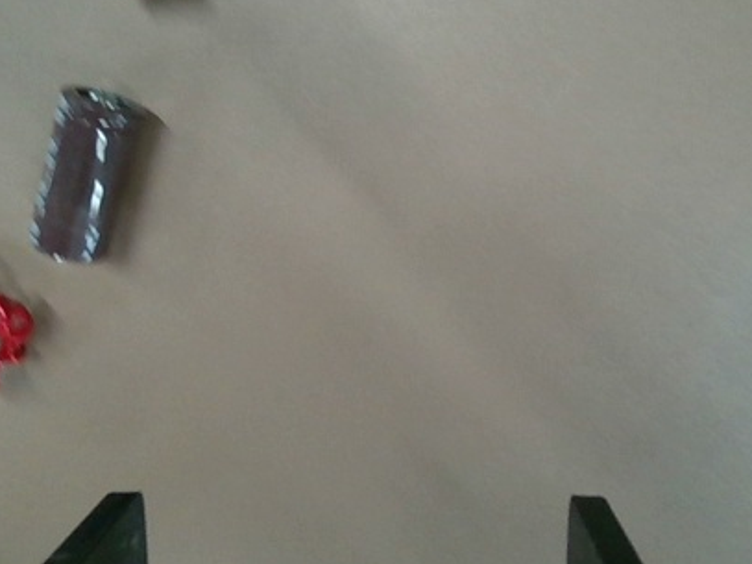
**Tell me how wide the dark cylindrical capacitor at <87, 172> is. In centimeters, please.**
2.8 cm

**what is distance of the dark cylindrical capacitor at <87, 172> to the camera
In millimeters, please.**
262 mm

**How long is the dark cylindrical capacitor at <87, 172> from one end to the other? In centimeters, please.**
6.6 cm

